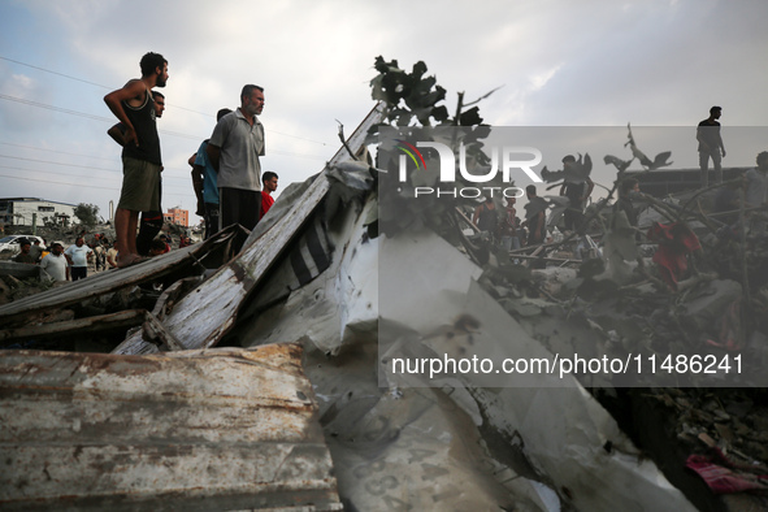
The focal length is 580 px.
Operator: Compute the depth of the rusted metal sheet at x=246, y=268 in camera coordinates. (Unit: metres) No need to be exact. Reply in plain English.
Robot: The rusted metal sheet at x=246, y=268 is at a depth of 3.60 m.
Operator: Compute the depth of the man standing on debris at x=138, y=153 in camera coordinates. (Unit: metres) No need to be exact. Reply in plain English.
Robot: The man standing on debris at x=138, y=153 is at a depth of 4.73 m.
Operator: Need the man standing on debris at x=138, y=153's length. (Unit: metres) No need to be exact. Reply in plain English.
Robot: Based on the photo, the length of the man standing on debris at x=138, y=153 is estimated at 1.74 m.
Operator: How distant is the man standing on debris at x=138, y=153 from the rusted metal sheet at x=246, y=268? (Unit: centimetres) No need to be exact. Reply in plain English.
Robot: As the crow flies, the rusted metal sheet at x=246, y=268 to the man standing on debris at x=138, y=153 is 186 cm.
